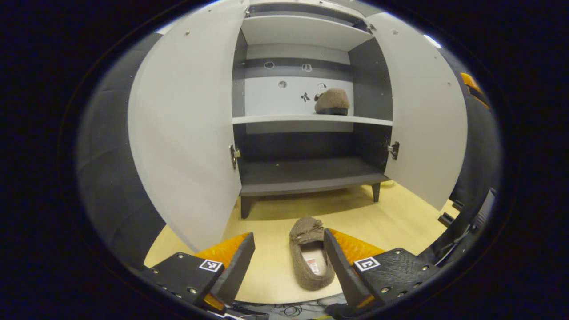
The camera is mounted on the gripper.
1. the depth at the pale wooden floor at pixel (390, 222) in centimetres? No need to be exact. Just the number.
36
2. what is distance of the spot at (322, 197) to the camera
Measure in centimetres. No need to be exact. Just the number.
53
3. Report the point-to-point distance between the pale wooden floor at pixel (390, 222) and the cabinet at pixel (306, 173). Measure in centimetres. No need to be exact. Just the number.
38
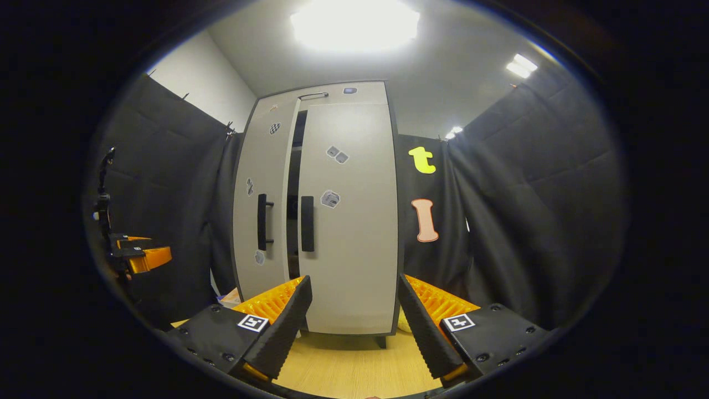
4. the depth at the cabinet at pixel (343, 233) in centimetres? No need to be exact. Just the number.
41
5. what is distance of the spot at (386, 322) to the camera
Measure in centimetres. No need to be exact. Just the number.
37
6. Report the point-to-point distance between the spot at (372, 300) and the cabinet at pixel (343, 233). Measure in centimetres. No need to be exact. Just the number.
21
